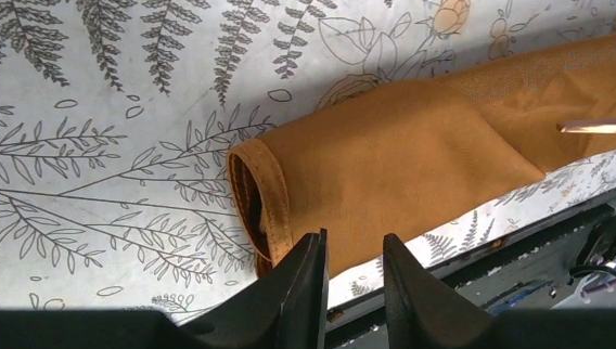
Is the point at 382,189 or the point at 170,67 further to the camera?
the point at 382,189

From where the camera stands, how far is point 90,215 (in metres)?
0.150

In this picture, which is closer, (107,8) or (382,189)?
(107,8)

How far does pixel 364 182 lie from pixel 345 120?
0.026 meters

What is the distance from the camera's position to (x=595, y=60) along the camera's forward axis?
0.209 metres

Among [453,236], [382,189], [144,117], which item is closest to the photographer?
[144,117]

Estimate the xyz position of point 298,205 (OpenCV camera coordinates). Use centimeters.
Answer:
(-0.3, 1.0, 15.8)

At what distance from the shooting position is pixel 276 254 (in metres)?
0.160

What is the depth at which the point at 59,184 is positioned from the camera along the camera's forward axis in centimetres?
14.0

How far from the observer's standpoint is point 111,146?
5.55 inches

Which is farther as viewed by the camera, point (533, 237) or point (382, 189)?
point (533, 237)

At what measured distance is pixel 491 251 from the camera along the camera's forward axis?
0.327 metres

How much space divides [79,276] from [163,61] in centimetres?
7.7

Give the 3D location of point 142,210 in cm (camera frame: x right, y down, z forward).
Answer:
(-5.3, 1.2, 15.8)

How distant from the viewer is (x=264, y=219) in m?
0.152

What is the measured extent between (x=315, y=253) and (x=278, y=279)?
0.024 metres

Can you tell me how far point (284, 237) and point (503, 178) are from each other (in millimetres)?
117

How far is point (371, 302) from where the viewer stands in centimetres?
27.2

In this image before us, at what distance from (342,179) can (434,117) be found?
0.140ft

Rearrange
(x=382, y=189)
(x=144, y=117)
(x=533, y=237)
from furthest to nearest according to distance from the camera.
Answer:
(x=533, y=237)
(x=382, y=189)
(x=144, y=117)

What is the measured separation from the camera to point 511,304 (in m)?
0.394

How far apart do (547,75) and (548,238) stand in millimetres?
216

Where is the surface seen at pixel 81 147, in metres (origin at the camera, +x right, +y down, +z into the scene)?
(-0.063, -0.007, 0.137)
